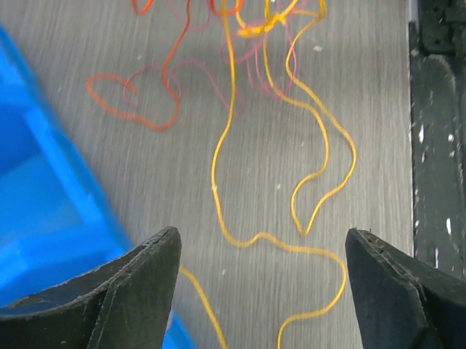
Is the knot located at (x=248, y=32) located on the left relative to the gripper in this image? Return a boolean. True
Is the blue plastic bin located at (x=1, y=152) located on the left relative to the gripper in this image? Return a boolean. True
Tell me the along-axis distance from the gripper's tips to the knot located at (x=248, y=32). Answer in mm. It's 298 millimetres.
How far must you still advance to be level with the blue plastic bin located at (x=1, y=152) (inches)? I'd say 6.2 inches.
